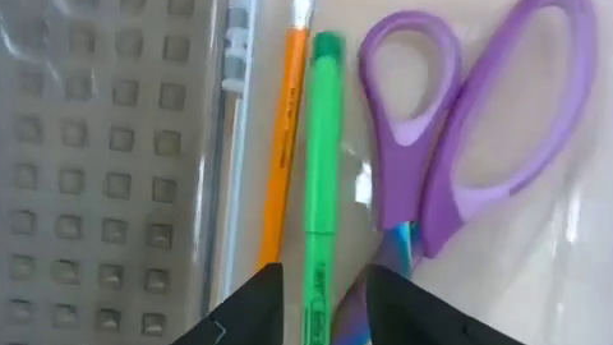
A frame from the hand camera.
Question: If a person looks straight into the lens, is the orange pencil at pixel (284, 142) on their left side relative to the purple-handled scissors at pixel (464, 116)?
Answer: No

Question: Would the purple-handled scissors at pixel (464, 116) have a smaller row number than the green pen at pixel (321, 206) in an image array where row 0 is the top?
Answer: Yes

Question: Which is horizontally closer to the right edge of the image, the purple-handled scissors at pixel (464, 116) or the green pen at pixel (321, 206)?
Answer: The purple-handled scissors

